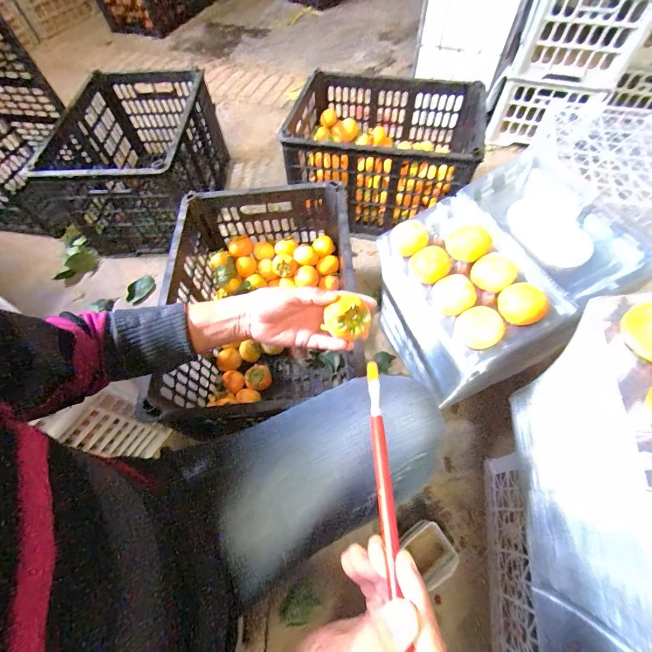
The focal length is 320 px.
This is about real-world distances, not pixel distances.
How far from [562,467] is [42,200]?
1.377 metres

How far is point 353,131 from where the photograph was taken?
0.998 meters

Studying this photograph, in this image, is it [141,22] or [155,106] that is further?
[141,22]

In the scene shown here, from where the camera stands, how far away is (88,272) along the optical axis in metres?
0.965

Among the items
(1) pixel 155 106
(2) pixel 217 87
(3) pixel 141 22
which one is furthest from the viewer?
(3) pixel 141 22

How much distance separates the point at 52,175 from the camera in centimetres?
75.1

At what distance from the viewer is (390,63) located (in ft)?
4.775

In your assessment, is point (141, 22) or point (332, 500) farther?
point (141, 22)

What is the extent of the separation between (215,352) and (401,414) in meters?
0.525

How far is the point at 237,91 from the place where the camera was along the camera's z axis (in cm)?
140.1

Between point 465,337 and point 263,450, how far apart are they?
0.297m

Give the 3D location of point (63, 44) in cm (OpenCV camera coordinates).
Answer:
(-135.3, -144.8, 167.0)

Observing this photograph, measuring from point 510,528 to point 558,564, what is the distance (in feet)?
0.608

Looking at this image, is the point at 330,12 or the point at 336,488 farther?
the point at 330,12

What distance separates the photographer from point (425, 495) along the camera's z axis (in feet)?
2.143

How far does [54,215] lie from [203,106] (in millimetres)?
558

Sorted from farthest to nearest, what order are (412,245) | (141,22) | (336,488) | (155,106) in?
1. (141,22)
2. (155,106)
3. (412,245)
4. (336,488)

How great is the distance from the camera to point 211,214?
2.355 ft

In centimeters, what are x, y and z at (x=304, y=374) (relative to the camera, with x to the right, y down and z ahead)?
(-5.1, 11.7, 78.1)

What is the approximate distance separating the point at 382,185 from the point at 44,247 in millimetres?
1040

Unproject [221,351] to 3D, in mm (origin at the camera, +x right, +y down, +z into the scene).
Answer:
(-246, 59, 758)

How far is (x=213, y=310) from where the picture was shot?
1.311 ft

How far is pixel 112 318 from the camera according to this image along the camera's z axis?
0.372 metres
